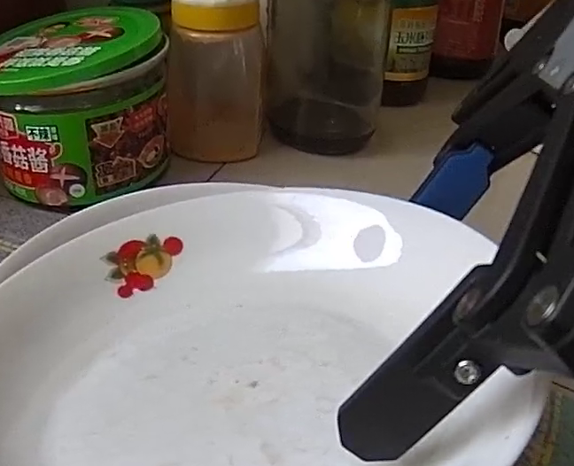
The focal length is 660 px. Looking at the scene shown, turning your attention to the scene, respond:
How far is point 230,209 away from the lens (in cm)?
23.8

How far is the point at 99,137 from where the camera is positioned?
307 millimetres

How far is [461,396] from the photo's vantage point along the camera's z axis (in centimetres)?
12.8

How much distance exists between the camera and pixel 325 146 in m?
0.387

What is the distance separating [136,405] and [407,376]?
0.279 feet

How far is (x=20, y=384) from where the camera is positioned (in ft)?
0.585

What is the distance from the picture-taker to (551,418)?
242 millimetres

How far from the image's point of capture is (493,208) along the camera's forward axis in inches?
14.33

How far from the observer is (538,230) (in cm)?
11.7

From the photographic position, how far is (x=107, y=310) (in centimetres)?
21.0

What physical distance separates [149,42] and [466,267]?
19.4cm

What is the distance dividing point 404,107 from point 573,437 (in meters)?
0.277

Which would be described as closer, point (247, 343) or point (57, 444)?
point (57, 444)

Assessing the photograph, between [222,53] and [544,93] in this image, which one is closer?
[544,93]

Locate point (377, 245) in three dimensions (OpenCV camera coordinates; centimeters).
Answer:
(3.0, 0.4, 22.2)

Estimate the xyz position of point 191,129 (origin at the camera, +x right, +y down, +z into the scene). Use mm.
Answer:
(-51, -58, 366)

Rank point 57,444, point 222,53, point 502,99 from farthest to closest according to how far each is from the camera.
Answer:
point 222,53, point 502,99, point 57,444

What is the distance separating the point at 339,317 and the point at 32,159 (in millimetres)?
183

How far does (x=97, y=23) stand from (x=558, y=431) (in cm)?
29.6

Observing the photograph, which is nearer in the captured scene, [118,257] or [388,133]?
[118,257]

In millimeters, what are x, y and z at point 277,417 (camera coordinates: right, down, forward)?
(-2, 51, 178)

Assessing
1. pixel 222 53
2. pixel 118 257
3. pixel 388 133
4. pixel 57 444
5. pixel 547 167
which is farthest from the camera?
pixel 388 133

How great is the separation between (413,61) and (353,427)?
1.143 ft
